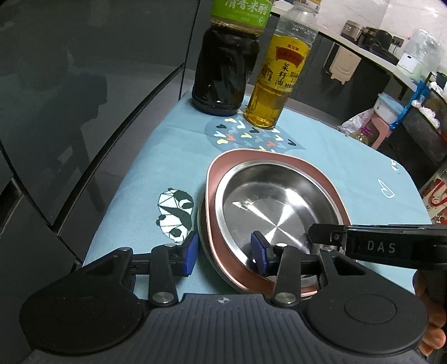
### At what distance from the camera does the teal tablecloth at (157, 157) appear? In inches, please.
Approximately 8.3 in.

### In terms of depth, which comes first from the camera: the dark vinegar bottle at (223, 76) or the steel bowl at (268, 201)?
I'd say the steel bowl.

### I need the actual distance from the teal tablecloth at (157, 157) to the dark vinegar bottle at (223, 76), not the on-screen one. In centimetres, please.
They're about 13.7 cm apart.

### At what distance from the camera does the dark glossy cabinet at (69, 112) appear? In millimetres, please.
Roughly 196 mm from the viewpoint.

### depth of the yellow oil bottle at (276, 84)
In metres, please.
Maybe 0.244 m.

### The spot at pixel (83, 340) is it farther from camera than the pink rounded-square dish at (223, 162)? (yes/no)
no

